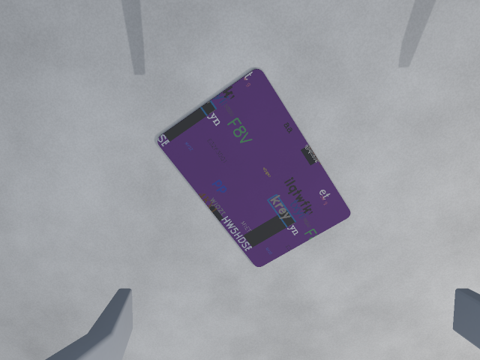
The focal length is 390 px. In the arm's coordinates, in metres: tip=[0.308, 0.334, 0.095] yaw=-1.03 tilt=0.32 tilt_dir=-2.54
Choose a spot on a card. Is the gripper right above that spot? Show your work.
Card: pixel (255, 169)
Going straight down, the gripper lands at: (251, 190)
Gap right in the image ≈ 0.002 m
Gap up in the image ≈ 0.011 m
Image right, in the arm's axes = (cos(yaw), sin(yaw)) = (cos(-1.03), sin(-1.03)) = (0.515, -0.857)
Image up, in the arm's axes = (-sin(yaw), cos(yaw)) = (0.857, 0.515)
Move = gap right × image right + gap up × image up = 0.002 × (0.515, -0.857) + 0.011 × (0.857, 0.515) = (0.010, 0.004) m
Goal = tip + move = (0.308, 0.334) + (0.010, 0.004) = (0.318, 0.338) m
Length of the move = √(0.010² + 0.004²) = 0.011 m
Lined up (within 0.02 m)? 0.011 < 0.02, so yes
